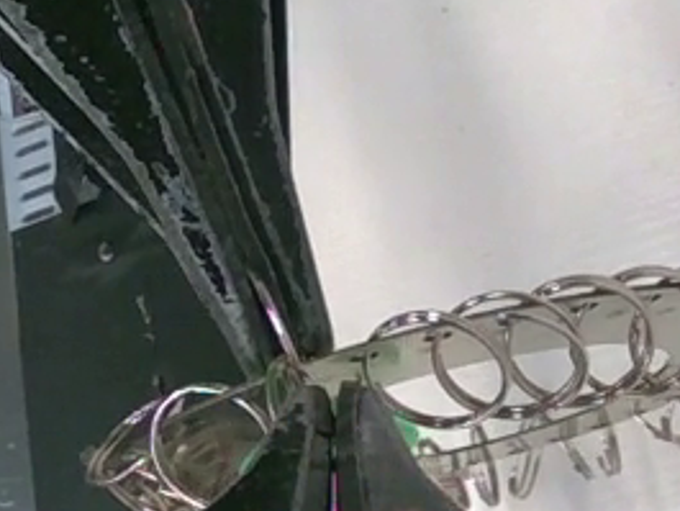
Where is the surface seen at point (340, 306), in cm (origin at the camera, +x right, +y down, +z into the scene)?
(0.0, 2.0, 44.1)

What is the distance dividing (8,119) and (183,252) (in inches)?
15.38

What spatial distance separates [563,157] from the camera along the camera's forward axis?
42.5 cm

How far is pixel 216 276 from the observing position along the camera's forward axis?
16.6cm

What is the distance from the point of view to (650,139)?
16.33 inches

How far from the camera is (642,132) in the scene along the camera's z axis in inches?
16.40

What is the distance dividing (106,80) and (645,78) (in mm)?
310

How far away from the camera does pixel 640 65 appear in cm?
42.4

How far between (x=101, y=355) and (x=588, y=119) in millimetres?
223

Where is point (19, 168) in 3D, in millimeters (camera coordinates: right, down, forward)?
(-149, -40, 515)

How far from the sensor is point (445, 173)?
44.1 cm

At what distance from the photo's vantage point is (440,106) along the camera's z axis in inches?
17.71

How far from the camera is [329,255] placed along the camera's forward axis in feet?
1.473

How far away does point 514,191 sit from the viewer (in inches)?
16.87

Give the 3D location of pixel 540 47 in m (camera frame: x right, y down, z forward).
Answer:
(0.079, -0.082, 0.441)

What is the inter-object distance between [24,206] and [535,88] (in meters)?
0.236

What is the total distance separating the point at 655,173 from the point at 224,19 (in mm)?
290
